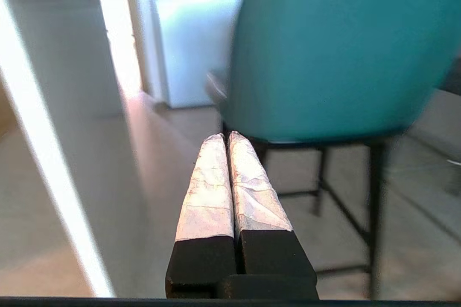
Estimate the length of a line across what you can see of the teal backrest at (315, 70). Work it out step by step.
Actual size ≈ 35.1 cm
Edge pixels: (230, 70), (446, 70)
Size in pixels = 446 − 230 = 216 px
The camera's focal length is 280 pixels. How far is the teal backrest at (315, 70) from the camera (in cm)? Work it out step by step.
Distance from the camera = focal length × actual size / size in pixels = 280 × 35.1 / 216 = 45.5 cm
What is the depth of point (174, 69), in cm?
208.1
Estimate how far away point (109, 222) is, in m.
0.705
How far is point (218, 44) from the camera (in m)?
2.036
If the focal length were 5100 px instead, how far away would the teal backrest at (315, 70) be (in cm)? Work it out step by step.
Distance from the camera = focal length × actual size / size in pixels = 5100 × 35.1 / 216 = 828.8 cm
